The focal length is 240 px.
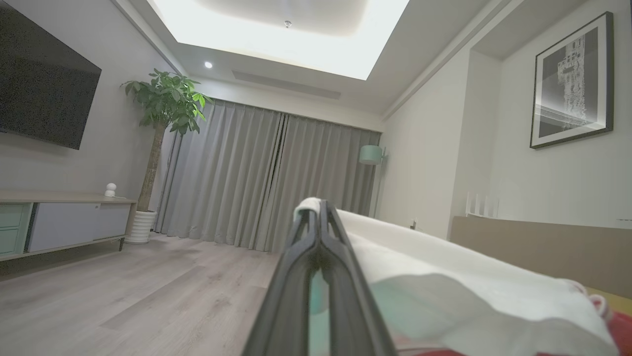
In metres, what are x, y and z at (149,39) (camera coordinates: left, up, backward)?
(1.781, 1.599, -2.507)

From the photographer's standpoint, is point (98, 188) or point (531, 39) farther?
point (98, 188)

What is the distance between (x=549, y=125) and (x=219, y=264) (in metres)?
2.790

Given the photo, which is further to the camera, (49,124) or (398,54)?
(398,54)

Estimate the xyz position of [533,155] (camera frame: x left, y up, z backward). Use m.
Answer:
(-1.295, 0.198, -1.384)

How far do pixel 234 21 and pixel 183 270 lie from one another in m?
2.419

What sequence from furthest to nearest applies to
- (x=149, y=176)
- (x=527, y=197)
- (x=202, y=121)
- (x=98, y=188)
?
(x=202, y=121) → (x=149, y=176) → (x=98, y=188) → (x=527, y=197)

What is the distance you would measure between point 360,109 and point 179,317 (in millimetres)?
3265

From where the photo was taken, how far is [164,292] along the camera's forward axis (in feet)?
5.267

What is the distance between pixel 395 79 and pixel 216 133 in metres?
2.471

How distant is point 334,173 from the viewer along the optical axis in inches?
140.14

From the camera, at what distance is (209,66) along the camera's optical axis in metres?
3.228

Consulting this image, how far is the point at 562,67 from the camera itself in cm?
126.9

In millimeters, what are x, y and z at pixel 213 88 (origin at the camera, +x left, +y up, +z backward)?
(1457, 1418, -3407)

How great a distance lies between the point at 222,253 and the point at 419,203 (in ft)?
7.427

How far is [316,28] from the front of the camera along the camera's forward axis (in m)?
2.284

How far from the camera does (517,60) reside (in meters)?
1.617

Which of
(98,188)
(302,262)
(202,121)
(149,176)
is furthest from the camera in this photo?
(202,121)

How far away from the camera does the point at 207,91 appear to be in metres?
3.396

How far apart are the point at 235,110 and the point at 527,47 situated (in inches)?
127.44

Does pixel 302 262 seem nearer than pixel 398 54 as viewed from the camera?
Yes

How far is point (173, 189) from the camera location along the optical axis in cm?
332.6

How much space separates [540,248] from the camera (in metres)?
1.001
